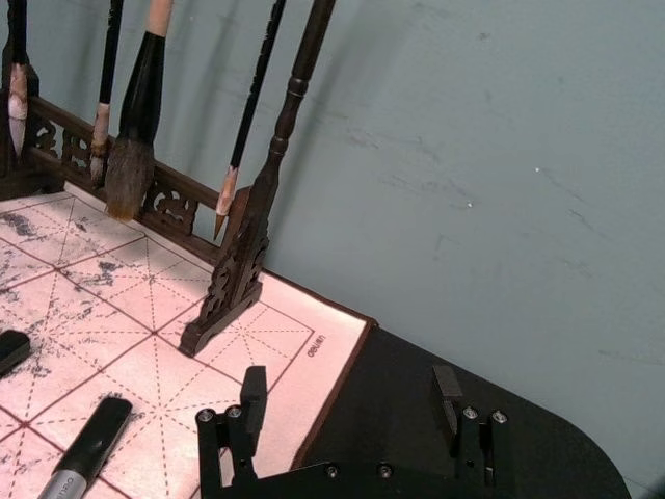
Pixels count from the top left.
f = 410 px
### Tell me the distance from the viewpoint to the black counter seen at x=540, y=438. (in centimeters) Round it.
It's about 35 cm away.

### How much distance separates the camera from pixel x=396, y=22? (in centimeters) Round it.
Roughly 34 cm from the viewpoint.

### Is pixel x=534, y=233 more than 70 cm from where the picture was taken? (yes/no)
no

### If you measured from the camera, would pixel x=64, y=446 or pixel x=451, y=414 be closer?
That would be pixel x=451, y=414.

### Give the depth of pixel x=182, y=92 relative to the camera. (in centimeters) Round it.
It's 42 cm away.

### What's the camera's distance to pixel x=26, y=261? (in centimeters) Round it.
Roughly 33 cm.

